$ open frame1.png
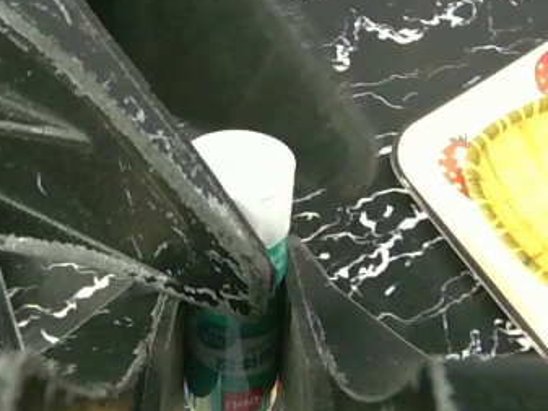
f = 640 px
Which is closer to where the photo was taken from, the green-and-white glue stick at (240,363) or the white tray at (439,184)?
the green-and-white glue stick

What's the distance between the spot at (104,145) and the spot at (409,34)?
58.1 cm

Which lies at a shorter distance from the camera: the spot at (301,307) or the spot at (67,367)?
the spot at (67,367)

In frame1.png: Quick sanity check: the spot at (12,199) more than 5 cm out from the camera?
yes

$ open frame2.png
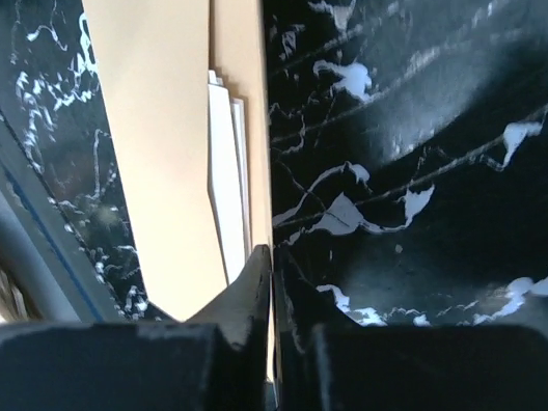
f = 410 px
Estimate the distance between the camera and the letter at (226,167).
17.0 cm

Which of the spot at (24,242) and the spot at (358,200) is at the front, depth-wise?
the spot at (358,200)

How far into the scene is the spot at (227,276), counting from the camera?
20.5 cm

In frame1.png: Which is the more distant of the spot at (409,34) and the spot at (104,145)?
the spot at (409,34)

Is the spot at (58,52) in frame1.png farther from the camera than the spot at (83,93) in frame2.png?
no

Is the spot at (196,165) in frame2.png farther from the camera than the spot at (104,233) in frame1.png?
yes

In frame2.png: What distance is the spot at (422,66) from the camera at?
10.7 cm

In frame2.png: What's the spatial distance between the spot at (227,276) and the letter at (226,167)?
6.2 cm

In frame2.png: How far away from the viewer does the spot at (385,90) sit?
11.6 cm

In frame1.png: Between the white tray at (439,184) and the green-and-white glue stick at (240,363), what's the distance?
45.9 cm

